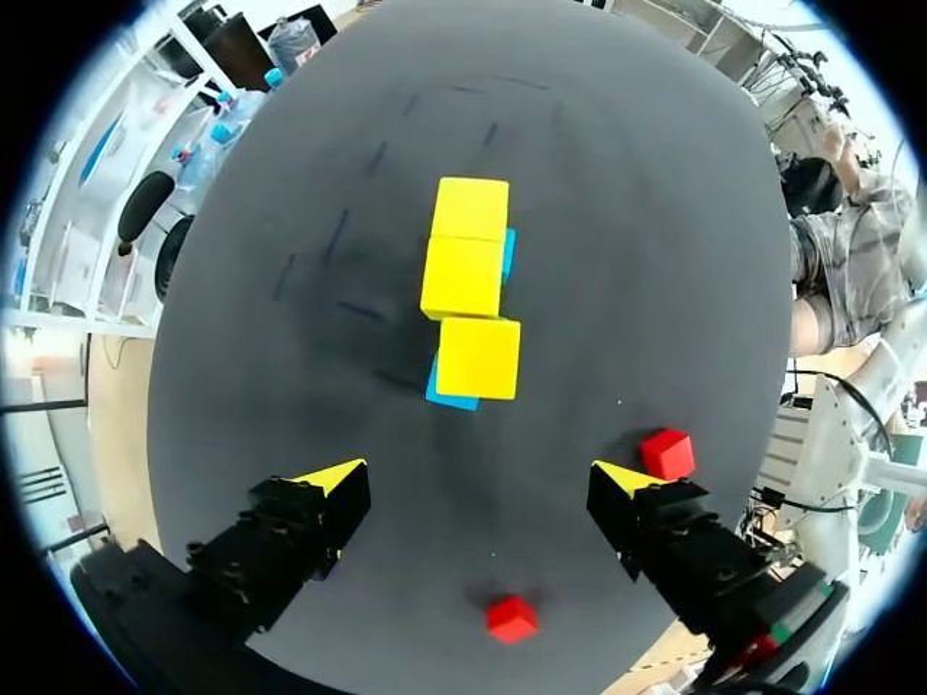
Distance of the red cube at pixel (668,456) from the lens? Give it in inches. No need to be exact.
7 in.
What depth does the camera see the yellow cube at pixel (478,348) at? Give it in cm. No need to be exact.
11 cm.
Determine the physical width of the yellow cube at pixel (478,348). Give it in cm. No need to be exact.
3 cm.
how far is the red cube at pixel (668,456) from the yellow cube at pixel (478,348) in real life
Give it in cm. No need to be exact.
16 cm.
